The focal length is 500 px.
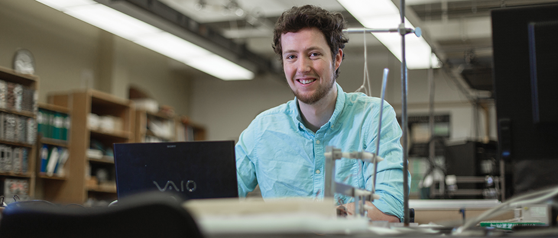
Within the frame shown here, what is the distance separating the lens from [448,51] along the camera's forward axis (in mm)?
3844

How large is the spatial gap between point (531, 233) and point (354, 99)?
1180 millimetres

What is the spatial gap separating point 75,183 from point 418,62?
364 centimetres

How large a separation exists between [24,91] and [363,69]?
12.4ft

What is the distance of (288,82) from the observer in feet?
5.88

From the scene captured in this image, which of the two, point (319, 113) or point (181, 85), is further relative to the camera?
point (181, 85)

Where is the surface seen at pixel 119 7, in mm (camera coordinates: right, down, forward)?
(-1230, -856, 3855)

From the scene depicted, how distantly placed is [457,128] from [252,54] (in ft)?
10.7

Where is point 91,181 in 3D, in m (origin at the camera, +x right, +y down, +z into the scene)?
(-1.93, 0.64, 5.16)

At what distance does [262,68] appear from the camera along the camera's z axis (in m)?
6.76

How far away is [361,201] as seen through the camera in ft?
3.28

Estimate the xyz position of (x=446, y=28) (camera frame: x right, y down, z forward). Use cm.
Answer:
(212, -115, 632)

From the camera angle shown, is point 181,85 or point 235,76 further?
point 181,85

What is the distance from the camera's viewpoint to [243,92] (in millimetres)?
8234

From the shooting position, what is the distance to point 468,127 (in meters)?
7.27

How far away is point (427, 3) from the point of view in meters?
5.70

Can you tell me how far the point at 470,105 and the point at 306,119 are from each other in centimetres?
615

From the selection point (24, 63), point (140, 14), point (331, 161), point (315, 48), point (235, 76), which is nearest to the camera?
point (331, 161)

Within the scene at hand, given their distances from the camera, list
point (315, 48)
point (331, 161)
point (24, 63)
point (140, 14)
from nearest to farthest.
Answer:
point (331, 161), point (315, 48), point (140, 14), point (24, 63)

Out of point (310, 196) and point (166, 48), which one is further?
point (166, 48)

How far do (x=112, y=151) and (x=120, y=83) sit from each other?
122 cm

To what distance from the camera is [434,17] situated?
6176 millimetres

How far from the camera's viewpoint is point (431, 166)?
144 inches
